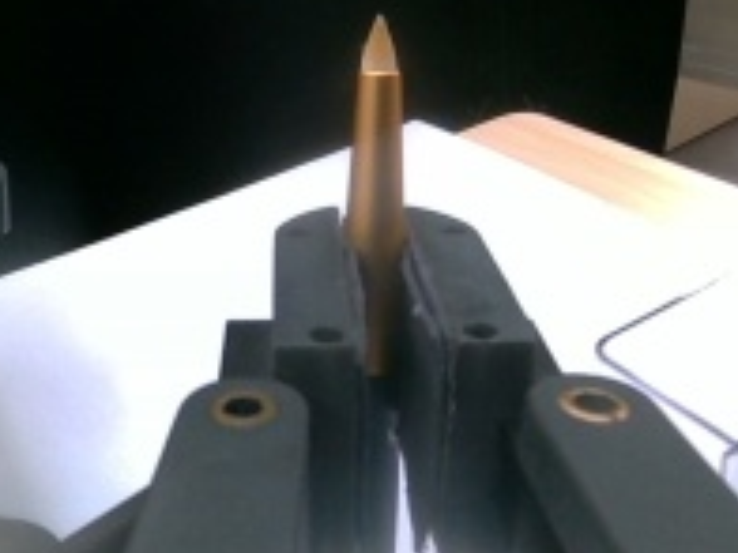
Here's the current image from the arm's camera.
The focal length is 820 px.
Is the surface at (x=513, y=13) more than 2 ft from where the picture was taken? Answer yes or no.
Yes.
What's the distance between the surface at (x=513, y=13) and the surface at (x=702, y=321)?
Approximately 3.8 ft.
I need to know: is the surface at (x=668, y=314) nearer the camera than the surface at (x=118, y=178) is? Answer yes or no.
Yes.
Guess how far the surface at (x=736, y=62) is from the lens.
Approximately 5.2 ft.
